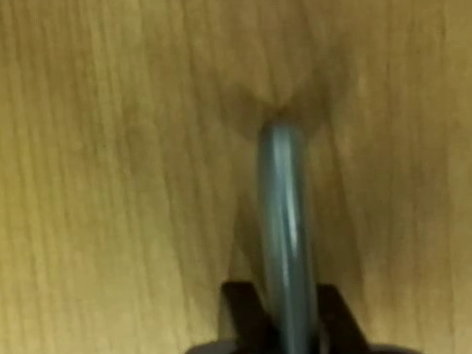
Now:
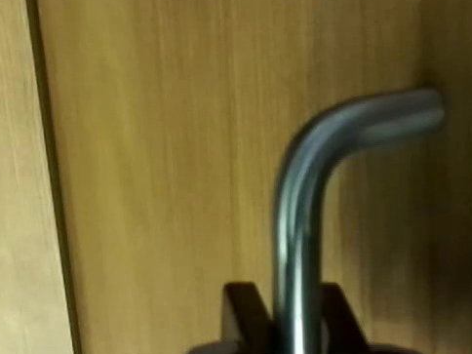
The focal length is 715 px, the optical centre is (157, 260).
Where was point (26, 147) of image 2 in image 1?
out of view
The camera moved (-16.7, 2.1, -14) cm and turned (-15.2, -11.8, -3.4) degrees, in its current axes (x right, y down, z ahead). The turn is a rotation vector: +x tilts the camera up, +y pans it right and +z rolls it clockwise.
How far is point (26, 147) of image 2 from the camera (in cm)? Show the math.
In image 1: out of view, so can't triangulate
Depth by eye ≈ 45.5 cm
